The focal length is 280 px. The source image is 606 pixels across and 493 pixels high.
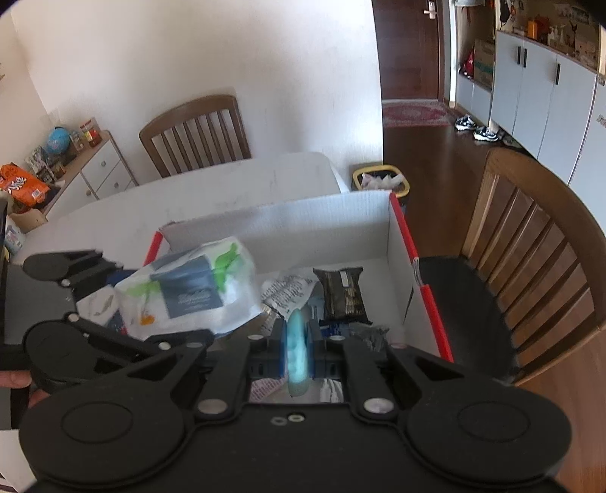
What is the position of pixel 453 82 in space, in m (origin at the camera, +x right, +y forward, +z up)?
(1.759, 2.516, 2.108)

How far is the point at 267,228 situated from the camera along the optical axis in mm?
314

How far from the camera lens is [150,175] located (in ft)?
4.002

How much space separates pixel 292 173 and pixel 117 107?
1105mm

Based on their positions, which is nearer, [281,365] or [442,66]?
[281,365]

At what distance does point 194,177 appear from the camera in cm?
57.9

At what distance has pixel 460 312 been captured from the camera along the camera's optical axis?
59.5cm

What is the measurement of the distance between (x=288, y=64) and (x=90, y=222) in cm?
92.6

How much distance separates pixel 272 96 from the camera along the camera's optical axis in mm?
1028

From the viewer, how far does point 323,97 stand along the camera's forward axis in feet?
3.466

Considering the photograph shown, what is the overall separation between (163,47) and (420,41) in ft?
9.585

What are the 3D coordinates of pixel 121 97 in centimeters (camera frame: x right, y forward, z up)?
(-84.4, 92.6, 74.6)

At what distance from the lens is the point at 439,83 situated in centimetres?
269.1

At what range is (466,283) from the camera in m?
0.646

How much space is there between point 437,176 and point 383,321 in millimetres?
1855

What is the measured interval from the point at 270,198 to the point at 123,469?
0.476 metres

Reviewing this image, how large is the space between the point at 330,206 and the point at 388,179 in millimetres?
1044

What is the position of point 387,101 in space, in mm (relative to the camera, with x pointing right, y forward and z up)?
(963, 2824, 1866)

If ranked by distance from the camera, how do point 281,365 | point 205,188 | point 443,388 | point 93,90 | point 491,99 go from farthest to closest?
point 491,99
point 93,90
point 205,188
point 281,365
point 443,388

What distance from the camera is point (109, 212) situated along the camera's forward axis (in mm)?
573

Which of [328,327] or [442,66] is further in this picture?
[442,66]

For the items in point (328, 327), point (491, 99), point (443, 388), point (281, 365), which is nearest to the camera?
point (443, 388)

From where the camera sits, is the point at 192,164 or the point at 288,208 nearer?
the point at 288,208
